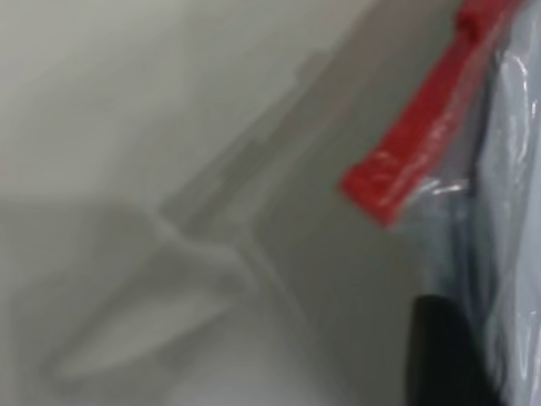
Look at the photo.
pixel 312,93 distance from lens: 16.2 cm
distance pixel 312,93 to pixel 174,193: 4.4 cm
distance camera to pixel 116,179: 13.7 cm
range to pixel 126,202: 13.7 cm
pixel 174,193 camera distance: 14.2 cm
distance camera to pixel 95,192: 13.5 cm
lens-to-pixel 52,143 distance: 13.2 cm
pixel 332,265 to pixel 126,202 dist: 5.1 cm
